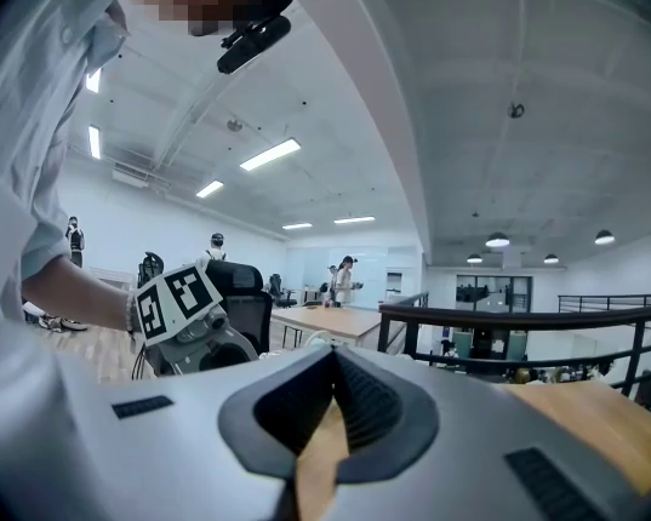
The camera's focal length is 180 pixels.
- Any idea how far the point at x=314, y=275 is from the point at x=307, y=173, in feet? Leave out the unit.
= 10.7
- Depth to the point at x=354, y=116, please. Report lengths in feet. Leave out the unit.
= 8.1
- How far does the camera sit from the point at x=307, y=173, in feet? Leave out the unit.
= 13.6
- Depth order question: does the point at x=303, y=221 come after the point at x=492, y=245 going away from the camera?
= Yes
- Distance of the point at x=314, y=275 from the lens, in feet? Leave out the unit.
= 20.0
- What distance separates the point at x=251, y=215 from the camera, in feet? Leave out the unit.
= 20.7
